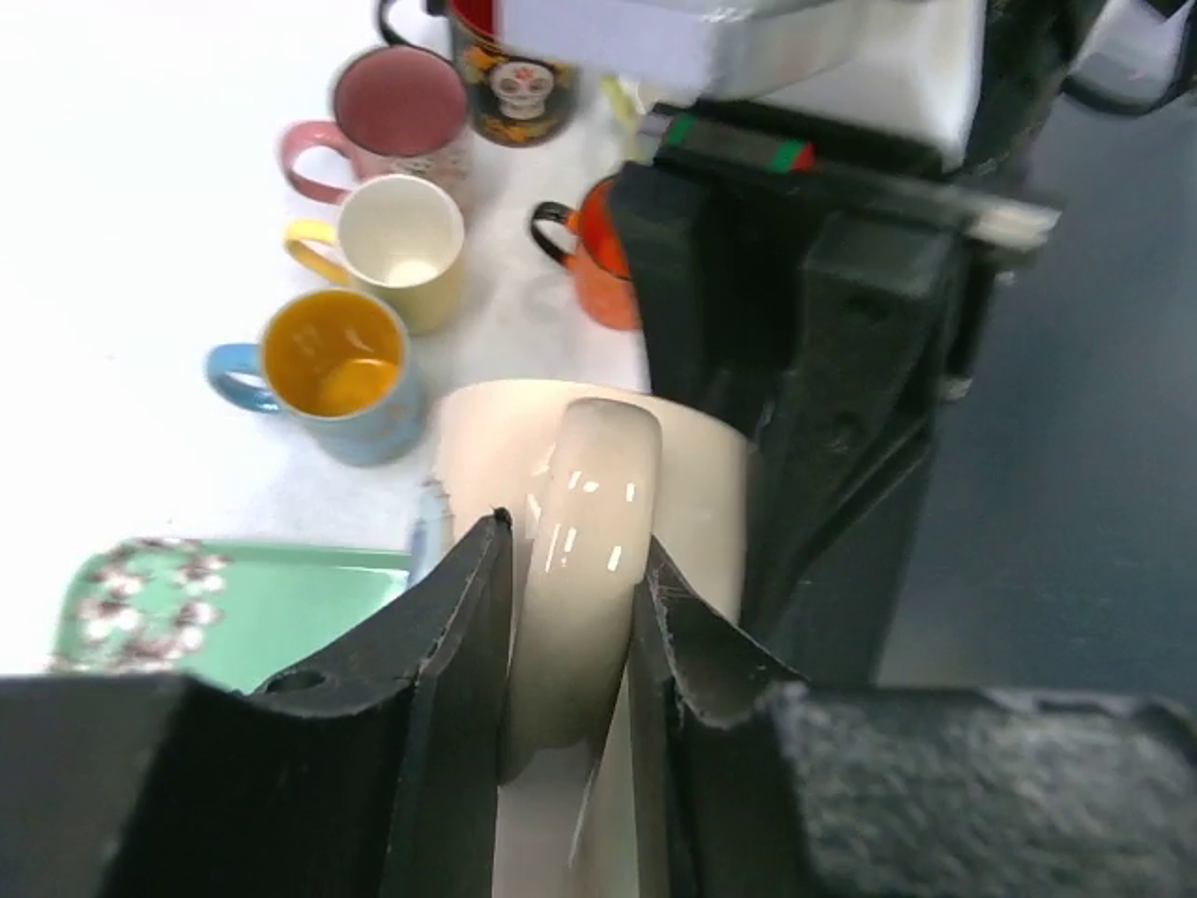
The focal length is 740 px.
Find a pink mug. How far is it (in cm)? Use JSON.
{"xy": [401, 107], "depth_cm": 50.3}
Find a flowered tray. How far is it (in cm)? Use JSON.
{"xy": [217, 608], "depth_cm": 48.5}
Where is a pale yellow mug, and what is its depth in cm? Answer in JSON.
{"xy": [397, 234], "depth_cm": 51.1}
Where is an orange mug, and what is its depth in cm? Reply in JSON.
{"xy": [595, 262], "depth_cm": 49.9}
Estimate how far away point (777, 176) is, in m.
0.132
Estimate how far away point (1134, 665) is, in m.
0.546
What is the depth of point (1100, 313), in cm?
62.0
